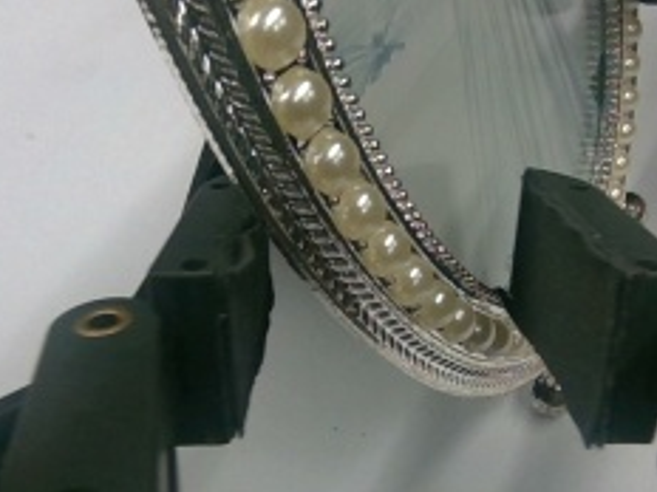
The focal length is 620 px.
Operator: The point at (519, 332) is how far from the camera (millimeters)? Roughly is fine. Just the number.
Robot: 103
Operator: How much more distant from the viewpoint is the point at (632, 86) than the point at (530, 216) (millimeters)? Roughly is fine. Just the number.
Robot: 47
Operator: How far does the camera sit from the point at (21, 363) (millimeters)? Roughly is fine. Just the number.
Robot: 169
